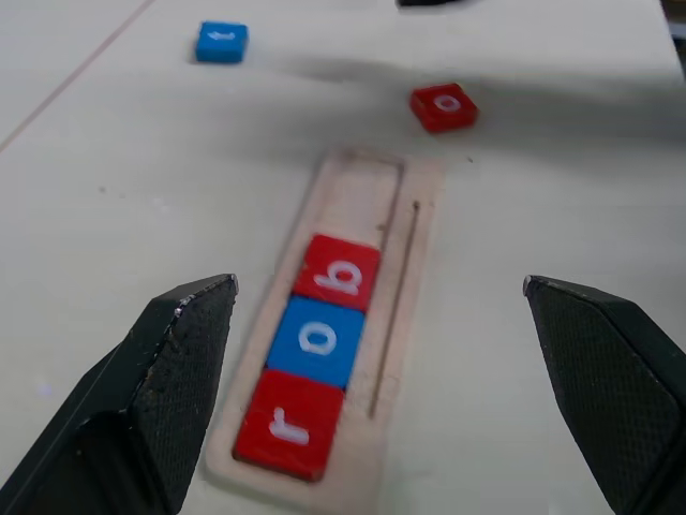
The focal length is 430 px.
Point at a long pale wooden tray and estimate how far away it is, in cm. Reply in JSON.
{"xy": [372, 199], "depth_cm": 20.8}
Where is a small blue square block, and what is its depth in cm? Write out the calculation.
Pixel: (315, 343)
Edge pixels: (277, 329), (356, 351)
Size in the image = √((356 − 277)² + (351 − 329)²) = 82 px
True size ≈ 3.1 cm
Depth = focal length × true size ÷ size in the image = 430 × 3.1 ÷ 82 = 16.3 cm
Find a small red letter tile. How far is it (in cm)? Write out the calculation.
Pixel: (286, 431)
Edge pixels: (276, 469), (303, 378)
Size in the image = √((303 − 276)² + (469 − 378)²) = 95 px
True size ≈ 3.1 cm
Depth = focal length × true size ÷ size in the image = 430 × 3.1 ÷ 95 = 14.0 cm
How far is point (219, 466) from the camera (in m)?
0.141
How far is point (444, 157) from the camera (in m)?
0.228
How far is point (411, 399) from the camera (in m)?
0.158
